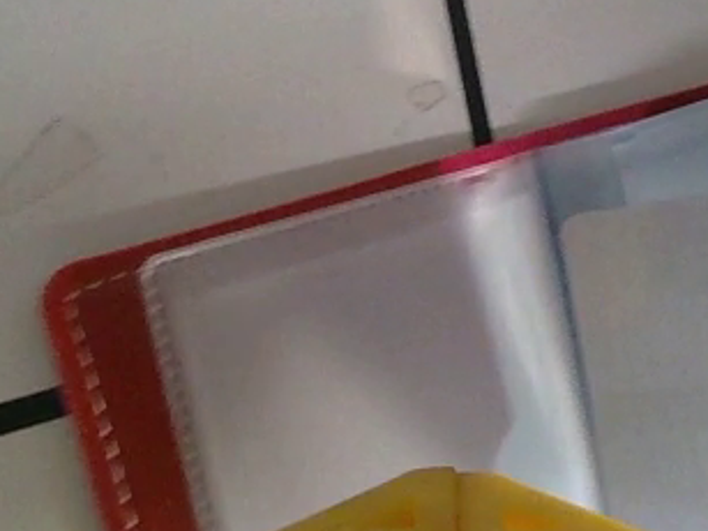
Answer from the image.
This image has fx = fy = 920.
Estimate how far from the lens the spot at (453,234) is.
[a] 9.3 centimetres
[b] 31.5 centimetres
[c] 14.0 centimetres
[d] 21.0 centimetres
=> c
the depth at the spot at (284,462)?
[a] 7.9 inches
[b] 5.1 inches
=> b
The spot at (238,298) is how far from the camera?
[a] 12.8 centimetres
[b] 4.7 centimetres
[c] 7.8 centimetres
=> a
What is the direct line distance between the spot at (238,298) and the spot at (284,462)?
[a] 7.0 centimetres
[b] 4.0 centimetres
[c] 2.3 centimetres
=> c
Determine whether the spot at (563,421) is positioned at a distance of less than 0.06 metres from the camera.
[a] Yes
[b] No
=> b
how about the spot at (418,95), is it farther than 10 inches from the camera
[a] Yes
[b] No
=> b
